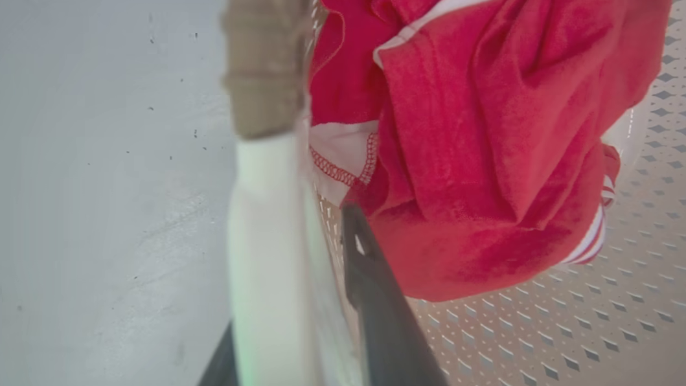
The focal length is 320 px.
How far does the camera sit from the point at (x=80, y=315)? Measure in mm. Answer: Approximately 216mm.
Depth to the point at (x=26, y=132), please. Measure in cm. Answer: Approximately 18.5cm.
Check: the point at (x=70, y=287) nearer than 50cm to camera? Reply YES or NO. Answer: YES.
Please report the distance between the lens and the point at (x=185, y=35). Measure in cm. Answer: Approximately 18.7cm.
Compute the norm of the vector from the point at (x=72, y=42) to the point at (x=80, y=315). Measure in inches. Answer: Approximately 7.3in.
